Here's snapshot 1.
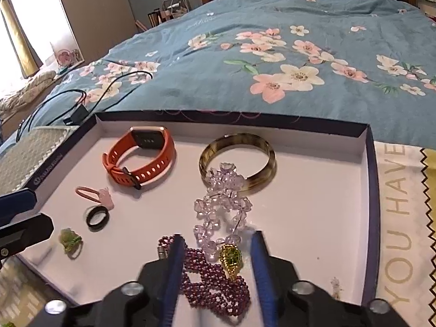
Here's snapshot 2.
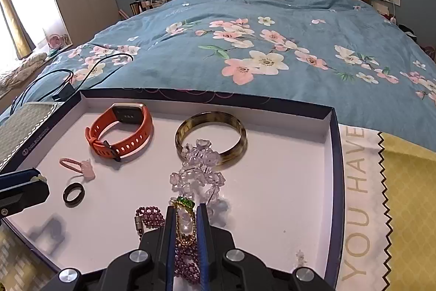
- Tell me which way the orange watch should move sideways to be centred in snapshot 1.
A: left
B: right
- B
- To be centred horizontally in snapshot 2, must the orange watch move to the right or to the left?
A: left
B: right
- B
